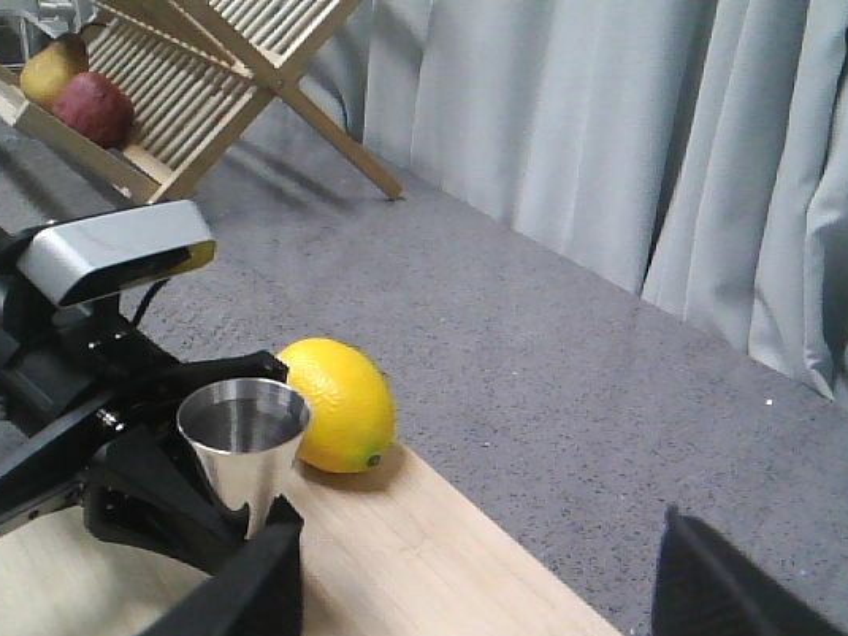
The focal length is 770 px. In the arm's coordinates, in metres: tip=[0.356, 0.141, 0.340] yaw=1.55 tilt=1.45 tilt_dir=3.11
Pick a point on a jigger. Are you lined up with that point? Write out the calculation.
Jigger: pixel (243, 427)
Where the gripper would land, going straight down: below the image
Gap right in the image: about -0.083 m
Gap up in the image: about 0.165 m
Image right, in the arm's axes = (cos(yaw), sin(yaw)) = (cos(1.55), sin(1.55)) = (0.021, 1.000)
Image up, in the arm's axes = (-sin(yaw), cos(yaw)) = (-1.000, 0.021)
Move = gap right * image right + gap up * image up = -0.083 * (0.021, 1.000) + 0.165 * (-1.000, 0.021) = (-0.167, -0.080) m
New position = tip + move = (0.356, 0.141) + (-0.167, -0.080) = (0.189, 0.061) m
Length of the move = sqrt((-0.167)^2 + (-0.080)^2) = 0.185 m
Lined up (within 0.02 m)? 0.185 >= 0.02, so no
